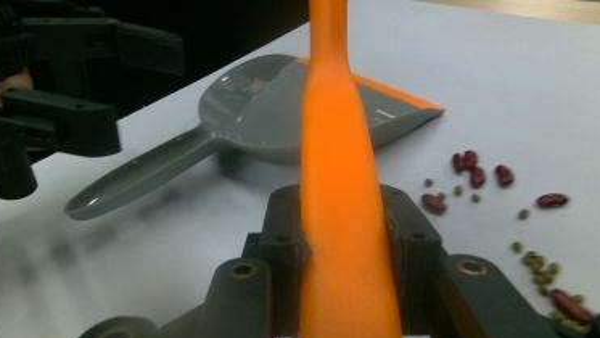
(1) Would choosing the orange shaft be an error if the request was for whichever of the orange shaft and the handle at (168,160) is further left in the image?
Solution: yes
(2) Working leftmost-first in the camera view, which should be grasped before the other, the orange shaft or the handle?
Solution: the handle
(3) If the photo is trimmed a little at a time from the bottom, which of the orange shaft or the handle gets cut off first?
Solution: the orange shaft
